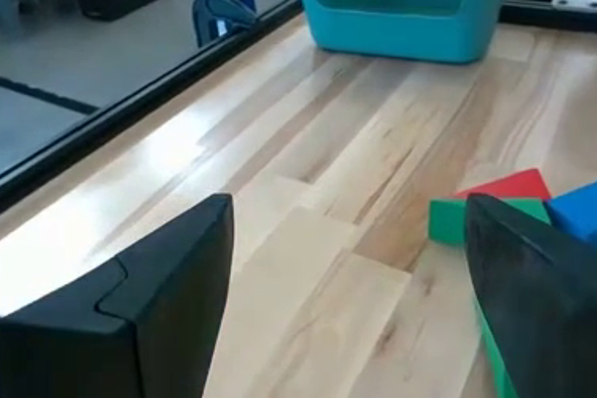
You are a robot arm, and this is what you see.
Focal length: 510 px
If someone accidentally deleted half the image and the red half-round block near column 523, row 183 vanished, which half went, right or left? Right.
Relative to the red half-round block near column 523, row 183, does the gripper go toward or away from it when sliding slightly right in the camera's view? Toward.
